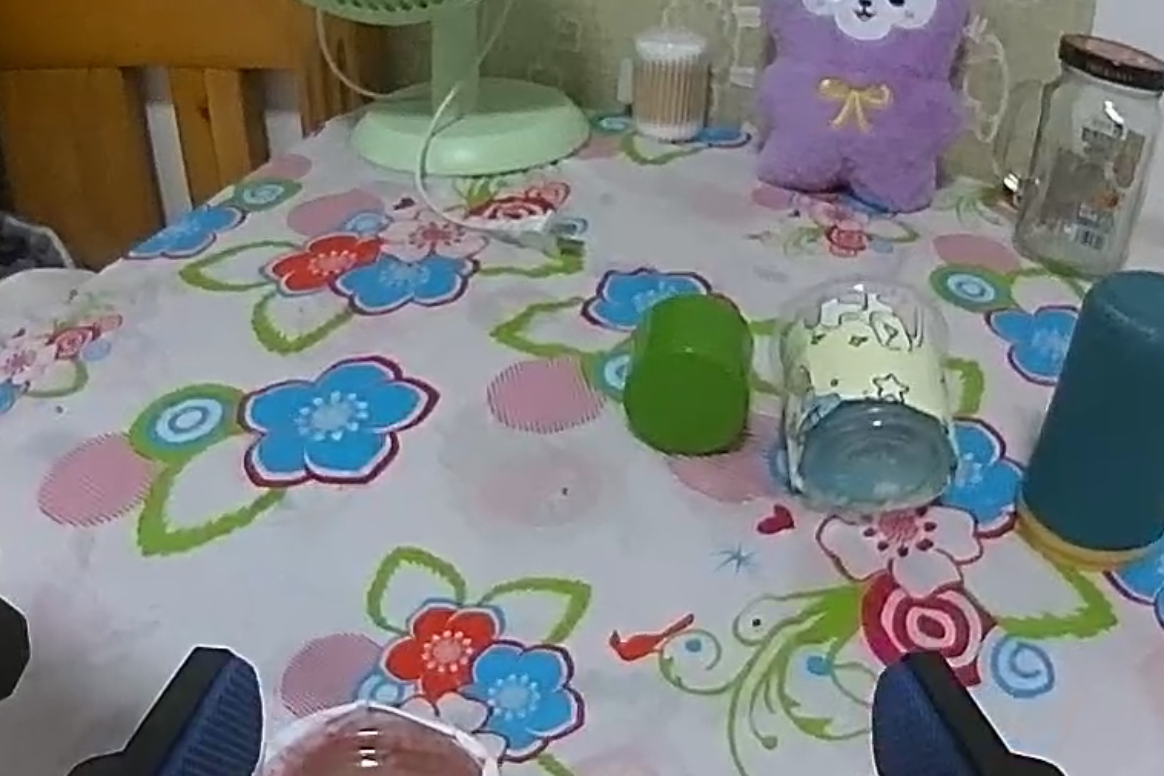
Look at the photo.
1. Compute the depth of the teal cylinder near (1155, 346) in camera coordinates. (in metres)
Estimated at 0.271 metres.
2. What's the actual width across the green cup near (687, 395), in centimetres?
Looks like 4.6 centimetres.
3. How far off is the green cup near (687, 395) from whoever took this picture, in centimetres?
Somewhere near 36.5 centimetres.
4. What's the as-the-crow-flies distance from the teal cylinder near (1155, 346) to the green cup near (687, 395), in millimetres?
Straight line: 177 millimetres.
